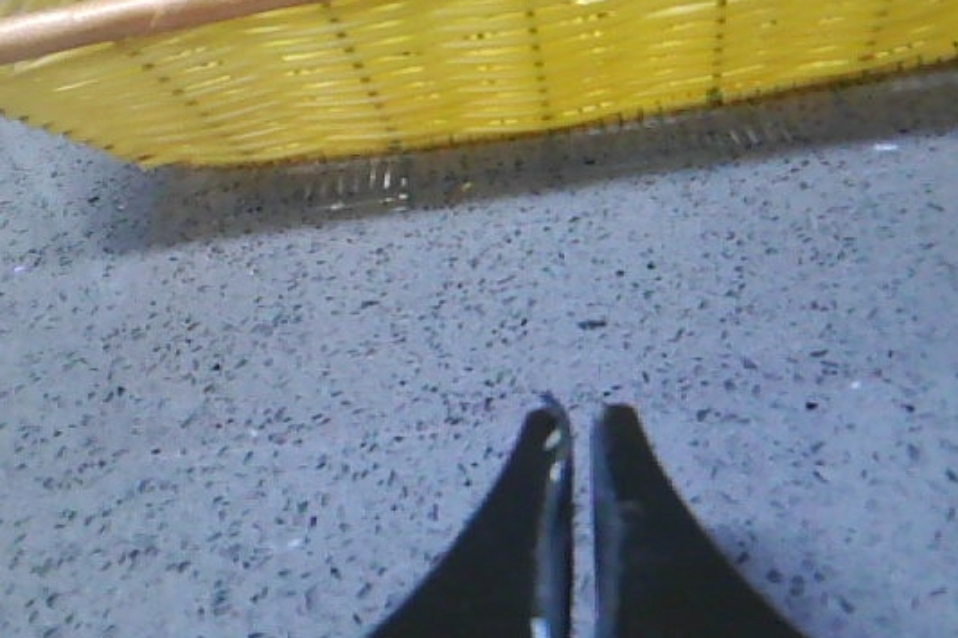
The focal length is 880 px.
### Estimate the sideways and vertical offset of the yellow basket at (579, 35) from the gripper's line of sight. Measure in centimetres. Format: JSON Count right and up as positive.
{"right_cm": 0.4, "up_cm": 4.0}

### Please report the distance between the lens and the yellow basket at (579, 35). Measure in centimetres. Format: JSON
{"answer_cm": 21.6}

